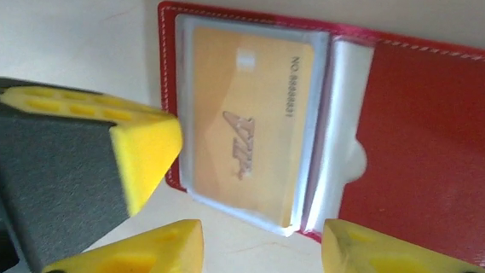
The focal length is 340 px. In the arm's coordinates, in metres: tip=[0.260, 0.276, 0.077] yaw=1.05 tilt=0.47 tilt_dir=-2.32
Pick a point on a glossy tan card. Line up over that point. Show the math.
Glossy tan card: pixel (251, 78)
Where the gripper would land: (322, 153)
Gap right in the image ~ -0.031 m
Gap up in the image ~ 0.030 m
Image right, in the arm's axes = (cos(yaw), sin(yaw)) = (cos(1.05), sin(1.05)) = (0.498, 0.867)
Image up, in the arm's axes = (-sin(yaw), cos(yaw)) = (-0.867, 0.498)
Move = gap right * image right + gap up * image up = -0.031 * (0.498, 0.867) + 0.030 * (-0.867, 0.498) = (-0.041, -0.012) m
Goal = tip + move = (0.260, 0.276) + (-0.041, -0.012) = (0.219, 0.264) m
Distance to move = sqrt((-0.041)**2 + (-0.012)**2) = 0.043 m
Lined up to begin with (within 0.02 m)? 0.043 >= 0.02, so no
